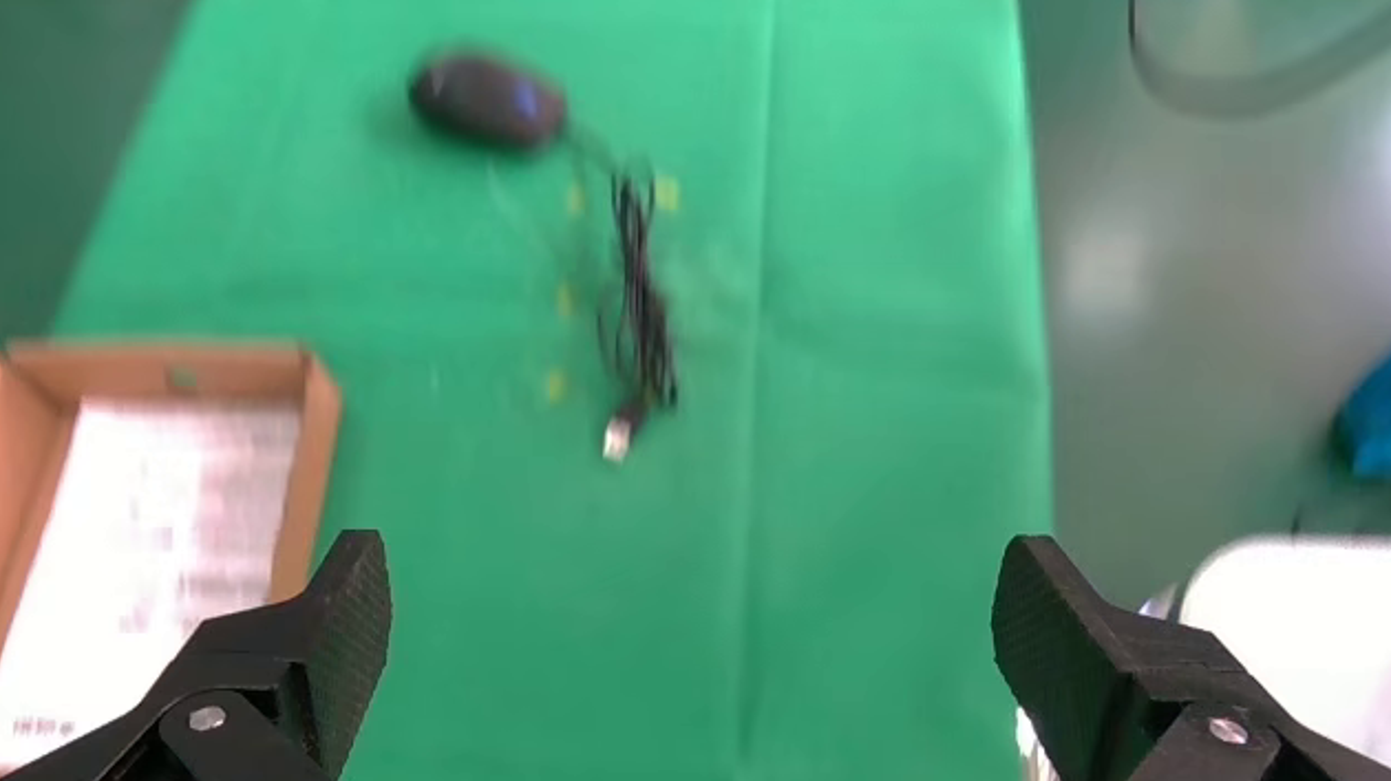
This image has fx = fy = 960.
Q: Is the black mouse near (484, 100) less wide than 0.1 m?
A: yes
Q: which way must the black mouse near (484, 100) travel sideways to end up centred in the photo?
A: right
